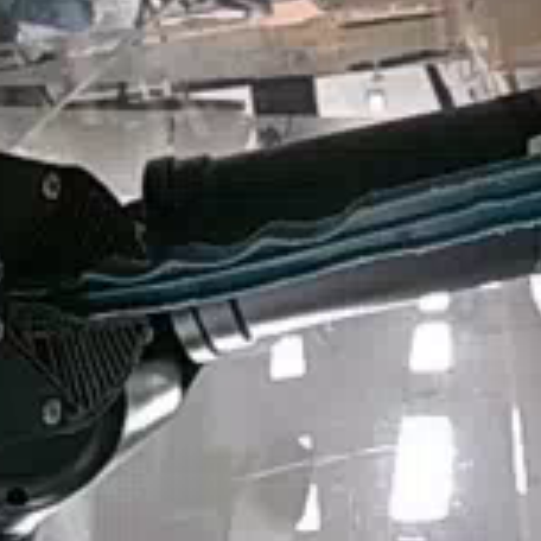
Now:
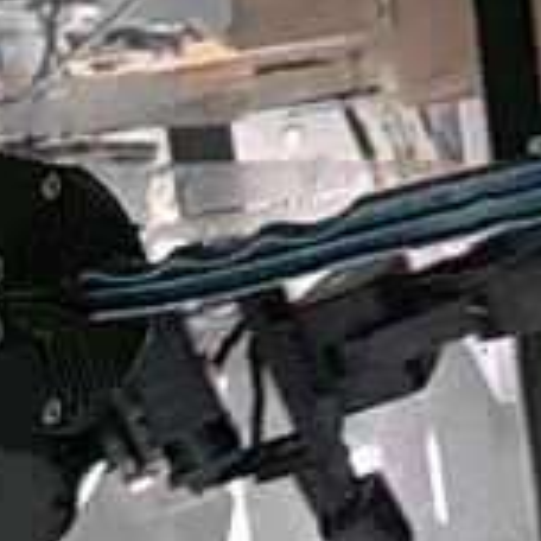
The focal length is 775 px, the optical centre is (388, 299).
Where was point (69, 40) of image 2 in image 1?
out of view
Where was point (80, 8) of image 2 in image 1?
out of view
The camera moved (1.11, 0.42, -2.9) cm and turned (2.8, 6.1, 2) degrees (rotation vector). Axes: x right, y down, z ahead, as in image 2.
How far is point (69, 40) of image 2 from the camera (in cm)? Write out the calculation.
Same point in image 1: out of view, so can't triangulate
Depth by eye ≈ 52.5 cm
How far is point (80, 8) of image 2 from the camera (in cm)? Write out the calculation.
Same point in image 1: out of view, so can't triangulate
Depth by eye ≈ 52.2 cm
